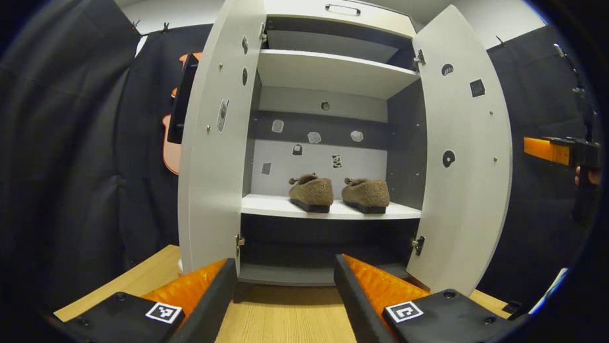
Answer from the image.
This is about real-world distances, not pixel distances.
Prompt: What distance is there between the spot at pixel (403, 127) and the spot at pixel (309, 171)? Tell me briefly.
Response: 39.1cm or so.

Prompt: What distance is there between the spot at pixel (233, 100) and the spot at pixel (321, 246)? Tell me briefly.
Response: 68.2cm or so.

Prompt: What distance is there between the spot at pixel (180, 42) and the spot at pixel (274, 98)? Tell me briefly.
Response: 81.2cm or so.

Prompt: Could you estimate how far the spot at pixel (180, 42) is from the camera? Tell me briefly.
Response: Depth: 84.4cm.

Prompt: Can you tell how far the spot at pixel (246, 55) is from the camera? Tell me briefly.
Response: Estimated at 36.1cm.

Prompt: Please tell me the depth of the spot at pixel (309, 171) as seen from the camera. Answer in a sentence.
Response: The camera is 79.2cm from the spot at pixel (309, 171).

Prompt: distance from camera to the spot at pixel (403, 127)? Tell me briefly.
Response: 65.7cm, roughly.

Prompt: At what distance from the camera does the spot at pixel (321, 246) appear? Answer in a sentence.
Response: The spot at pixel (321, 246) sits about 77.9cm away.

